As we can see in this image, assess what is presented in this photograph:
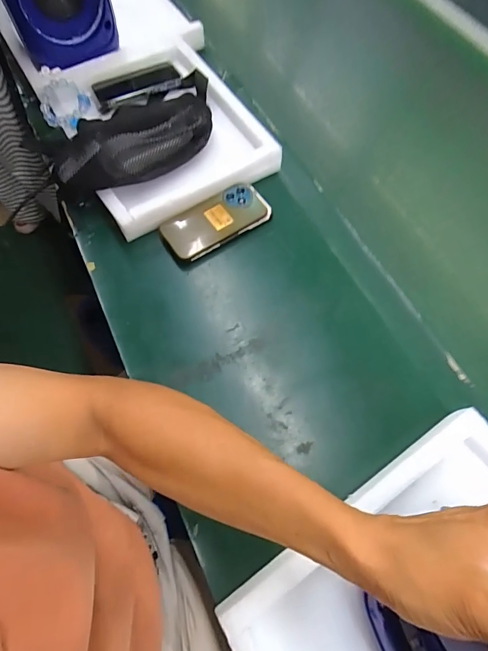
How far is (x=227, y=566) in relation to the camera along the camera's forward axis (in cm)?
41.2

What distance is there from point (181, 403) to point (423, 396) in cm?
34.6

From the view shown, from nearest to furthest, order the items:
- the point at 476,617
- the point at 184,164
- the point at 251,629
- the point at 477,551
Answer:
the point at 476,617, the point at 477,551, the point at 251,629, the point at 184,164

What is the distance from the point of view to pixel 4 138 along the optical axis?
907 millimetres

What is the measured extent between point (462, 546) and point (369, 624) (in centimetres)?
22.8

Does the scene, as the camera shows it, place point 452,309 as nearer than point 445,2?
Yes

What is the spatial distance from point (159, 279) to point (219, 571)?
0.36 metres

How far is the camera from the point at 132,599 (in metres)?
0.36

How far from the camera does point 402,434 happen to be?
0.48 metres

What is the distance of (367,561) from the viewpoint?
0.23 m

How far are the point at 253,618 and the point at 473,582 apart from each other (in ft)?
0.79

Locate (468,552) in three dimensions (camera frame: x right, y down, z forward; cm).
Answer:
(12.4, 12.5, 21.8)

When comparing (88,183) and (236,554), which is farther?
(88,183)

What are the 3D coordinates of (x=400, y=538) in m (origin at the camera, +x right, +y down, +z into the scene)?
(0.094, 0.129, 0.237)

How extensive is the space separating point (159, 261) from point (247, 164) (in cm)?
20.1

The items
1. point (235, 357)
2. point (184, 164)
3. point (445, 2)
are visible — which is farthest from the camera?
point (445, 2)

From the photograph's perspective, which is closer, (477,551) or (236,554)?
(477,551)

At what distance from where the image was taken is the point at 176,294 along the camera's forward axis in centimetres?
52.7

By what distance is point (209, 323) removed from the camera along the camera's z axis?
51.1 cm

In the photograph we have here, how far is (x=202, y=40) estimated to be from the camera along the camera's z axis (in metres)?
0.72

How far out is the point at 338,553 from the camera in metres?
0.24

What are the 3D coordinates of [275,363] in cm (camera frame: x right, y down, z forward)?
(4.1, 4.8, 49.6)

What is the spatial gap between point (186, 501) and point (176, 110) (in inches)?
22.05
